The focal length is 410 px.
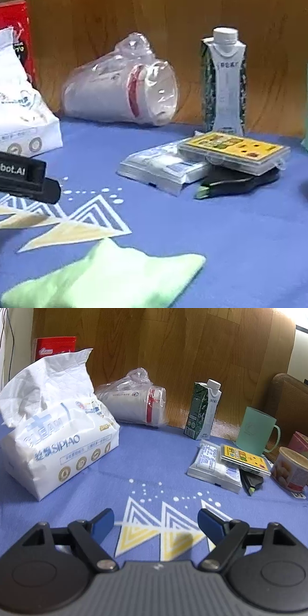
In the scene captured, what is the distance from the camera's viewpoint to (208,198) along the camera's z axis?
325mm

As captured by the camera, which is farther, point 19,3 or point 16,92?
point 19,3

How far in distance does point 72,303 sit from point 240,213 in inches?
6.32

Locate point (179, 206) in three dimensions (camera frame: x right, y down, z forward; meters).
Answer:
(0.020, 0.040, 0.314)

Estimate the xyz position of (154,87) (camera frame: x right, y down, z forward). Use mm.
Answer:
(1, -87, 538)

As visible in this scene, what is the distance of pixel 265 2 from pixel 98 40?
0.933 feet

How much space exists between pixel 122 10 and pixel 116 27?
30 millimetres

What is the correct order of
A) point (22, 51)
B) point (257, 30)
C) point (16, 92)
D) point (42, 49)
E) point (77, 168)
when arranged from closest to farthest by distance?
point (77, 168) → point (16, 92) → point (257, 30) → point (22, 51) → point (42, 49)

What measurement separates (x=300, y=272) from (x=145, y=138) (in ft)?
0.982

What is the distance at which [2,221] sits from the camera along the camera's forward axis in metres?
0.308

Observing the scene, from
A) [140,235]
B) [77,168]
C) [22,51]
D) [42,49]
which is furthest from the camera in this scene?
[42,49]

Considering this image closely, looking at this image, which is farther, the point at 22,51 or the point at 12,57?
the point at 22,51

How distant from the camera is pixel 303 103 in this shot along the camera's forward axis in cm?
53.4

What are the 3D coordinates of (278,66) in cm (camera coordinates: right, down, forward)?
(17.0, -12.5, 54.4)

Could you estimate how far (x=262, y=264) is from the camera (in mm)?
235

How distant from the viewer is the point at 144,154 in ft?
1.262

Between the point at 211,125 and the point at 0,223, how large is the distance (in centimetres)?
28.2

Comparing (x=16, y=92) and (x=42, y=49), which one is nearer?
(x=16, y=92)

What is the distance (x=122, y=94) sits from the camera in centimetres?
54.2

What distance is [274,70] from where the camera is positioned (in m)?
0.547

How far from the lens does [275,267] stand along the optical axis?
23.0cm

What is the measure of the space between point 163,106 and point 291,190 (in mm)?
262

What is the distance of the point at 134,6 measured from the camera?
24.37 inches
